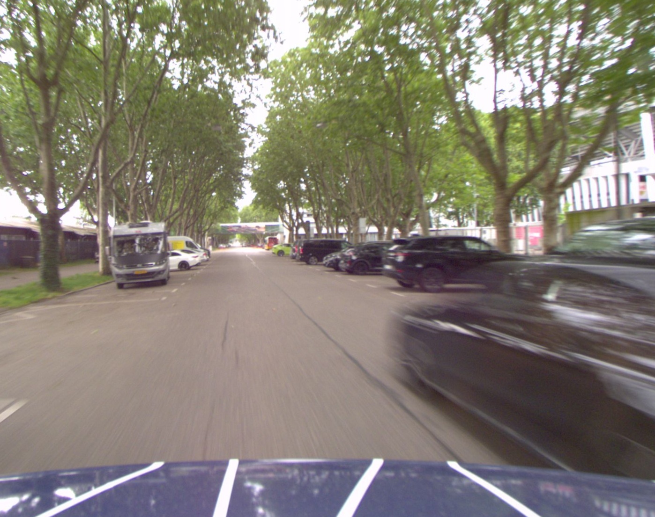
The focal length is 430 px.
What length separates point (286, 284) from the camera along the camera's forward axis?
1688 centimetres

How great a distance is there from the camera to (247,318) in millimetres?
9424

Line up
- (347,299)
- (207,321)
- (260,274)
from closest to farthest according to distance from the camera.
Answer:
(207,321)
(347,299)
(260,274)

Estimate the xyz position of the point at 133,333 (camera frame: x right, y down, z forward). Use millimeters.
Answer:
(-3881, 1505, 7876)

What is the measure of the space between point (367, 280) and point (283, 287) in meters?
4.85

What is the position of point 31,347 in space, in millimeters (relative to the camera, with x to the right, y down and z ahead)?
(-5393, 1643, 6849)

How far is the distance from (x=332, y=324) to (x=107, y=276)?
17.8m

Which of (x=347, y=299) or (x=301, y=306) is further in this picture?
(x=347, y=299)

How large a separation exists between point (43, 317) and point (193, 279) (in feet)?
31.8

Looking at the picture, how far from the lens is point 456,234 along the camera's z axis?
50.1 meters

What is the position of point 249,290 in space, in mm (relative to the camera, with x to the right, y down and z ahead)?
(-2929, 1147, 15041)

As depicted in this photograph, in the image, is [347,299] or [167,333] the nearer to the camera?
[167,333]

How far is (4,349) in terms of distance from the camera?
666cm

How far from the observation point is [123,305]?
11843mm

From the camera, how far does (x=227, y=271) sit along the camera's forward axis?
24.7 metres

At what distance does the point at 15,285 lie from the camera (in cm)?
1646

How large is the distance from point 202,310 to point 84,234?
45.8 metres

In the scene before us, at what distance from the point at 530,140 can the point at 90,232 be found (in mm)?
47887

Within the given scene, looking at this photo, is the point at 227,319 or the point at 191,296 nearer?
the point at 227,319

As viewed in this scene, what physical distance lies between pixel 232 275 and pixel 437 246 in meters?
11.1

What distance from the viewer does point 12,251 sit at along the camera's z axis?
25259mm

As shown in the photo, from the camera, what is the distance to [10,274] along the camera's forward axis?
21.6 metres

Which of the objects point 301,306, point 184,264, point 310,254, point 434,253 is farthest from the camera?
point 310,254
